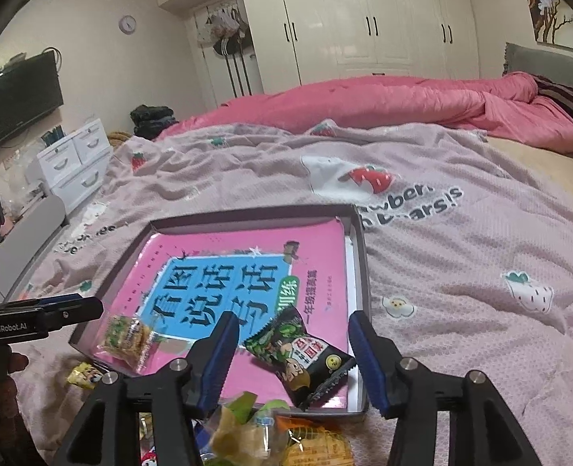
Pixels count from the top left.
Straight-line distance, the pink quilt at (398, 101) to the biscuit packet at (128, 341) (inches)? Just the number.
30.5
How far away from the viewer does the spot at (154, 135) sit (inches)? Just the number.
68.1
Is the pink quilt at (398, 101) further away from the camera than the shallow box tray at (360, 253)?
yes
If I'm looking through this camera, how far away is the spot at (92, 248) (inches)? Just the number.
13.3
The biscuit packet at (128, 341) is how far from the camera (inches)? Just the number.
6.8
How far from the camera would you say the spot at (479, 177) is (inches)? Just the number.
11.5
